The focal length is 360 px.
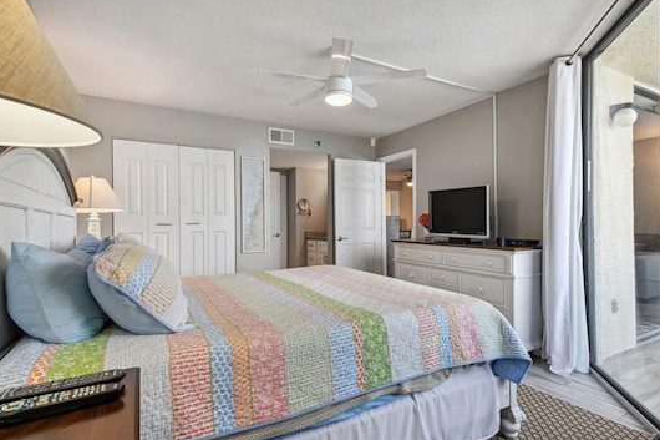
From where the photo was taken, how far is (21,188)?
5.21ft

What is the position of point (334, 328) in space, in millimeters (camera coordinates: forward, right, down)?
(1476, 22, 447)

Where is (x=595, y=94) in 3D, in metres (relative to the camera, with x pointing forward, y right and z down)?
(2.74, 2.09, -0.98)

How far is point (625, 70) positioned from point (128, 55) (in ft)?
11.9

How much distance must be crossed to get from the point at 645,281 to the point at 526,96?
1.95 metres

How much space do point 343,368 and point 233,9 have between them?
7.12 ft

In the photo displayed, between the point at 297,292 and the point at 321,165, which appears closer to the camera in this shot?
the point at 297,292

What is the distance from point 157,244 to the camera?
4.19 meters

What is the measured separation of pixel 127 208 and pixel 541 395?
4.20 meters

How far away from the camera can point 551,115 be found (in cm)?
278

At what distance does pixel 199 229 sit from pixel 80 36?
7.33ft

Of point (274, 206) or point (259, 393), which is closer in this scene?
point (259, 393)

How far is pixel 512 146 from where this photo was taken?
11.5 ft

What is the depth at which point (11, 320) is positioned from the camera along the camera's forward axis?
1389mm

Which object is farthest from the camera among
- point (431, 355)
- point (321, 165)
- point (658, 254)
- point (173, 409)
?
point (321, 165)

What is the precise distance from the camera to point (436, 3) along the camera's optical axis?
7.10ft

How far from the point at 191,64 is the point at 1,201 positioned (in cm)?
213

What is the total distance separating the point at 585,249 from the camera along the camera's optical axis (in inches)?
108

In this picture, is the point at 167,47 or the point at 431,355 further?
the point at 167,47

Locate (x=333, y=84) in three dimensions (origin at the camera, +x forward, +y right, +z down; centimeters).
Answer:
(257, 3, -95)

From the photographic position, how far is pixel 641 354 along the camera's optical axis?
223cm

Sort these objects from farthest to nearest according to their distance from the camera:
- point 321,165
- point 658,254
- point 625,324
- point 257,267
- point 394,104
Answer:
point 321,165 → point 257,267 → point 394,104 → point 625,324 → point 658,254

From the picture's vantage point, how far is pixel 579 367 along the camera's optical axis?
262 cm
